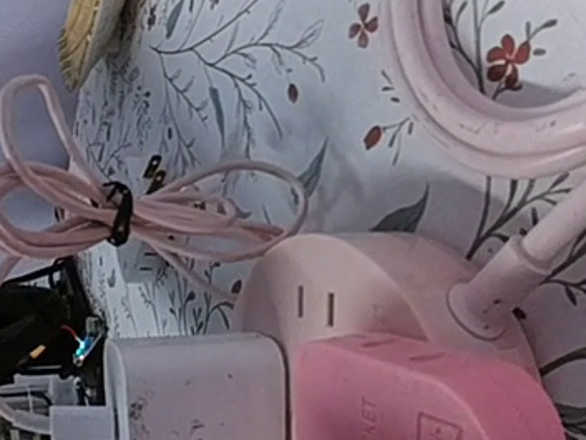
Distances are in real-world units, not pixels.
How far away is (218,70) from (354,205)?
4.82 inches

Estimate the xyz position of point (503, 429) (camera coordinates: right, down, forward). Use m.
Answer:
(0.027, 0.028, 0.068)

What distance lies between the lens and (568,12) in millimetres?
106

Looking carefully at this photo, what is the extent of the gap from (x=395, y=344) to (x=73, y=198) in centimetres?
9.0

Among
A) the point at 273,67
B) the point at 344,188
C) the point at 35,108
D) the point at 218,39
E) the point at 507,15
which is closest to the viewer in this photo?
the point at 507,15

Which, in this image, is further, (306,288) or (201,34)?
(201,34)

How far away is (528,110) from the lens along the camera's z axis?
113 millimetres

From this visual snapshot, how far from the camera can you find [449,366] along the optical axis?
0.259 ft

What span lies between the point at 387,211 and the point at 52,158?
1.953ft

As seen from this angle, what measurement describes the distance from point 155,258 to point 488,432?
0.915 feet

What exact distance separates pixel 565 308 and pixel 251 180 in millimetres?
142

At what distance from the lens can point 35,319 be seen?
0.694ft

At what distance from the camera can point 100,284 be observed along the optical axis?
450 mm

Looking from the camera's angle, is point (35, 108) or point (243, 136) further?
point (35, 108)

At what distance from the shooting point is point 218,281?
0.809 ft

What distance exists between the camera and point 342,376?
0.315ft

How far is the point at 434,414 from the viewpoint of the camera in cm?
7.6

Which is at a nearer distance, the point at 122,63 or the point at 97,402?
the point at 122,63

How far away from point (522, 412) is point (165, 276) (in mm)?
259

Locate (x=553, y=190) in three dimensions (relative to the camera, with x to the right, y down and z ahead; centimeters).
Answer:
(5.4, -0.6, 11.0)

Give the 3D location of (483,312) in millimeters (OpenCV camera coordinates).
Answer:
(37, 19, 106)

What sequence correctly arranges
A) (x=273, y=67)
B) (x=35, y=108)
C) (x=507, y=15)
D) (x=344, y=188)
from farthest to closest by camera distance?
(x=35, y=108) > (x=273, y=67) > (x=344, y=188) > (x=507, y=15)

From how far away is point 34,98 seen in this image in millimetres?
609
